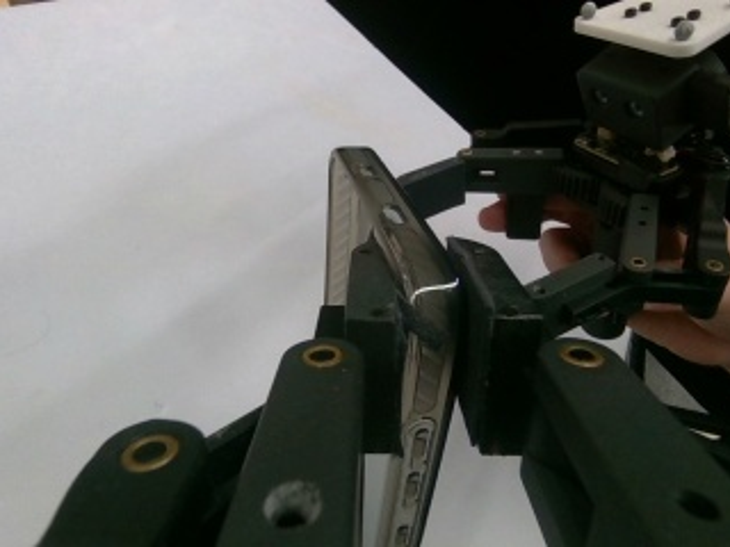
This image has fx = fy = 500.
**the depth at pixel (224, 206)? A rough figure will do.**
Approx. 12 in.

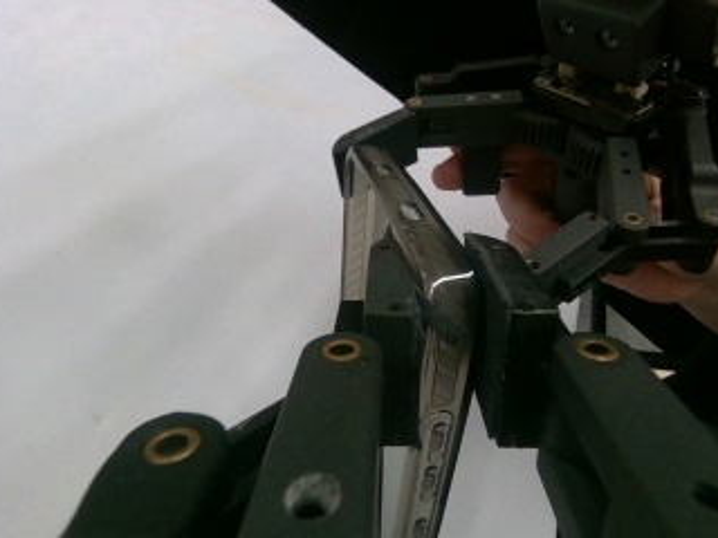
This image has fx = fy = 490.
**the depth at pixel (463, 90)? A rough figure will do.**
Approx. 9 in.

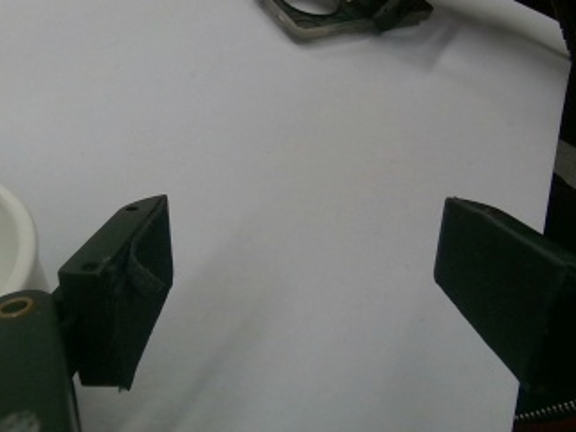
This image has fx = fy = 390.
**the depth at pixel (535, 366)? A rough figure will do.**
Approx. 3 in.

